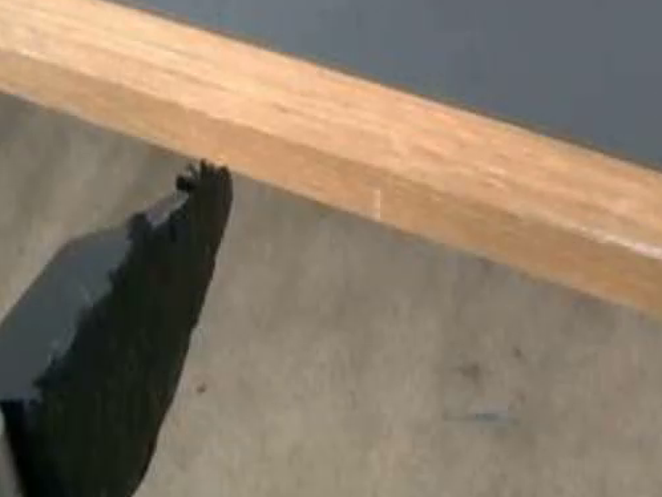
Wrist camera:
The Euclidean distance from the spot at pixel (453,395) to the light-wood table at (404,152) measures 0.81 m.
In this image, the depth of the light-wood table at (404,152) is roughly 0.24 m.
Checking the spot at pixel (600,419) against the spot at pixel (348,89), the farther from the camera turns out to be the spot at pixel (600,419).
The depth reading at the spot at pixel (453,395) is 1.00 m.
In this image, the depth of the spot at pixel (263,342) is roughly 1.10 m.
